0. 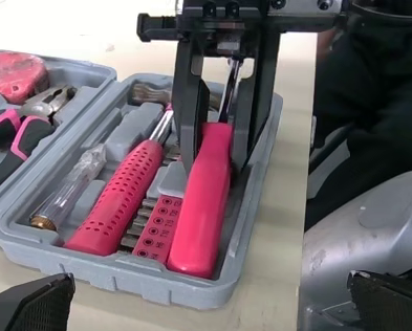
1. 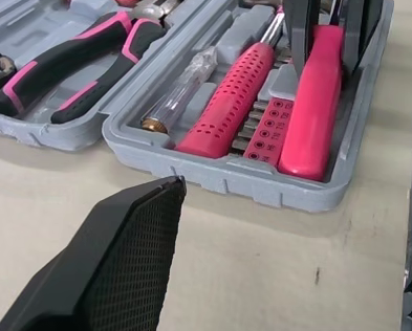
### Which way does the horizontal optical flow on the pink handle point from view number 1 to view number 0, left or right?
left

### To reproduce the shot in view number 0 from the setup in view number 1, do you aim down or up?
up

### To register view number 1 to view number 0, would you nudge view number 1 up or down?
down

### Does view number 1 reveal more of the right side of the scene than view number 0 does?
no

